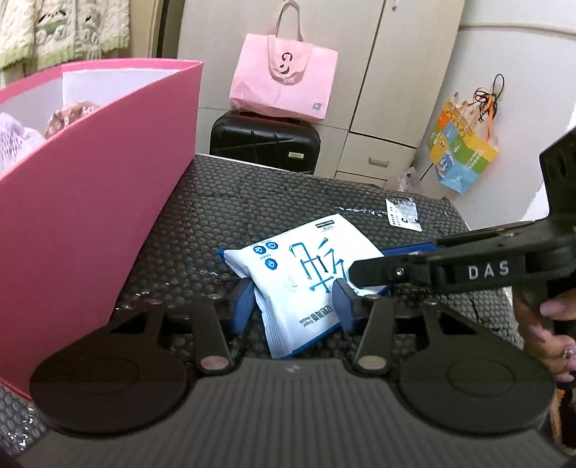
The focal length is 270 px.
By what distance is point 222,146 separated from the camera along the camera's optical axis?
0.801m

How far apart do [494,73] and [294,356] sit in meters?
1.007

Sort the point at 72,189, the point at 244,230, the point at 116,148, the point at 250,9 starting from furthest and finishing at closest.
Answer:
1. the point at 250,9
2. the point at 244,230
3. the point at 116,148
4. the point at 72,189

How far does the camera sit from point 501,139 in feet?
1.944

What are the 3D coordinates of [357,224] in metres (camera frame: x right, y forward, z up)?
(0.064, 0.253, -0.002)

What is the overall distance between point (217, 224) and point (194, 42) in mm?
878

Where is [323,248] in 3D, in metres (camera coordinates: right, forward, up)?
(0.023, 0.188, -0.018)

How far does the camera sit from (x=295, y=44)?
74.5 centimetres

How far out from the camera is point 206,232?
8.07 inches

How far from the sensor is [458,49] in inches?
31.08

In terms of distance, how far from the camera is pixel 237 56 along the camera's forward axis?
2.641 ft

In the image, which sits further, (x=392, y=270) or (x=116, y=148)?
(x=392, y=270)

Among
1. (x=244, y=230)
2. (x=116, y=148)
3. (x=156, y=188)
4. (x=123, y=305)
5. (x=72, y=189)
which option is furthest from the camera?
(x=244, y=230)

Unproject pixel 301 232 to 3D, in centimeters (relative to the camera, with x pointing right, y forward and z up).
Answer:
(0.7, 19.3, -0.7)

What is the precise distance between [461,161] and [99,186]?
0.829 m

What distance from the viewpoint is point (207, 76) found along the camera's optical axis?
33.02 inches

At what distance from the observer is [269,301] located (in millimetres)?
150

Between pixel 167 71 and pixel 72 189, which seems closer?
pixel 72 189

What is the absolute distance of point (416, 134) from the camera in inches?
41.02

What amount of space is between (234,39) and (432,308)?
3.221 ft

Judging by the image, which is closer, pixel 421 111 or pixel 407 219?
pixel 407 219

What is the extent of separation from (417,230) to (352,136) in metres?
0.864

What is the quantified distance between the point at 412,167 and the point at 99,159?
1.189 metres
